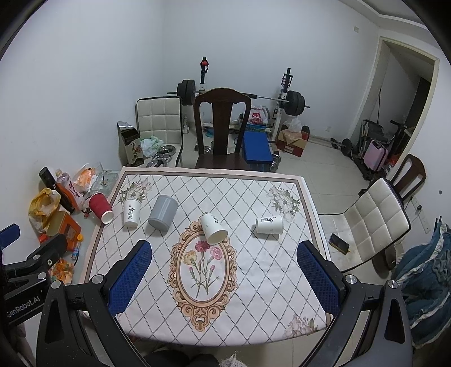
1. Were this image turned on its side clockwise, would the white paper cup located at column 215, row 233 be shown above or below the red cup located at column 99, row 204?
Below
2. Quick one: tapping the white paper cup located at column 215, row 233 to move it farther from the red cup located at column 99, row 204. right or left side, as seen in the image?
Left
